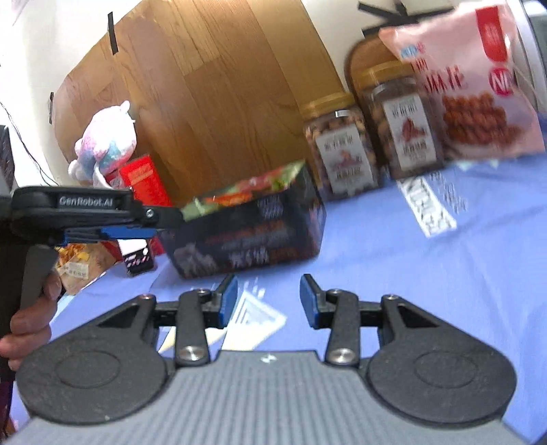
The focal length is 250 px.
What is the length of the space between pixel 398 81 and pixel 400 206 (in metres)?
0.176

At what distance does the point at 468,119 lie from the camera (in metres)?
0.252

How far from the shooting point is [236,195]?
0.393m

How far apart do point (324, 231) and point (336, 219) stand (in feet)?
0.092

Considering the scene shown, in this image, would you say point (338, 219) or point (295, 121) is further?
point (295, 121)

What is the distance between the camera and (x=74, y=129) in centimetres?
53.4

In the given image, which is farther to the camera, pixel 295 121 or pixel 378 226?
pixel 295 121

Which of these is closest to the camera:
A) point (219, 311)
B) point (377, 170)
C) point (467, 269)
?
point (219, 311)

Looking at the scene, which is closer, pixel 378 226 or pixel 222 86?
pixel 378 226

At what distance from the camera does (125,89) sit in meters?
0.466

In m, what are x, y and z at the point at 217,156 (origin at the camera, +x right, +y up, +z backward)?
(-0.101, 0.127, -0.504)

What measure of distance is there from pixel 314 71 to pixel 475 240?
14.46 inches

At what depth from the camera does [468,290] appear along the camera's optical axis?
13.5cm

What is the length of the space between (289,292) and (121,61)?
592mm

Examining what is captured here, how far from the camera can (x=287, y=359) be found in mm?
54

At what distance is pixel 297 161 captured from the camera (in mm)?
475

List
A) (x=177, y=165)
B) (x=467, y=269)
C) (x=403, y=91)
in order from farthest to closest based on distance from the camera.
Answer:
(x=177, y=165) → (x=403, y=91) → (x=467, y=269)

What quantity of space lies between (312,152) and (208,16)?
1.085 ft

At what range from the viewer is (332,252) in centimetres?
26.2

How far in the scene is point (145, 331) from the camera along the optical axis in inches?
2.60

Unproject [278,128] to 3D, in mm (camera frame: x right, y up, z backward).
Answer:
(22, 166, -452)

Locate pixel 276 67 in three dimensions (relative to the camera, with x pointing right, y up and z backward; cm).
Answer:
(1.7, 26.7, -39.5)

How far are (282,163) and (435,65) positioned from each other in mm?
331
